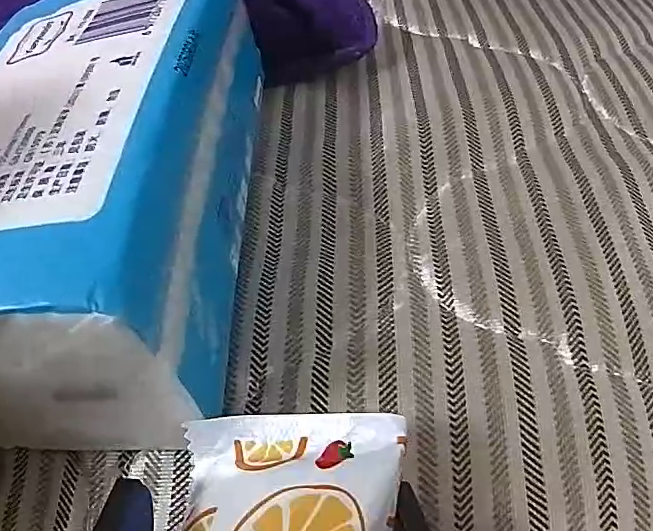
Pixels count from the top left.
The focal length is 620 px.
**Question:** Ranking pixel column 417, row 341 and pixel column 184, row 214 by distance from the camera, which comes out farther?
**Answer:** That would be pixel column 417, row 341.

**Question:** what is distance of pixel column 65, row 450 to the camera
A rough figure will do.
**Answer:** Its depth is about 14 centimetres.

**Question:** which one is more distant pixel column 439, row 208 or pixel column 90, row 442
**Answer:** Pixel column 439, row 208 is deeper.

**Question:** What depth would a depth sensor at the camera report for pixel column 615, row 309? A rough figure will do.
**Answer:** I'd say 15 centimetres.

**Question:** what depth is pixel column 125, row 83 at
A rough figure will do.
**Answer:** 14 centimetres, roughly.

